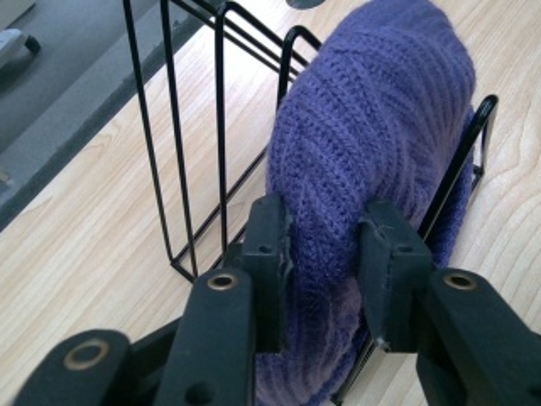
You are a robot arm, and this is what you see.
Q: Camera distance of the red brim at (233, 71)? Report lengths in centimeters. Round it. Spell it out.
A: Not in frame.
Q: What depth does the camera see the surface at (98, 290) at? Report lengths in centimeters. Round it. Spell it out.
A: Thirty-one centimetres.
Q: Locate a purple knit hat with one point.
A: (372, 127)
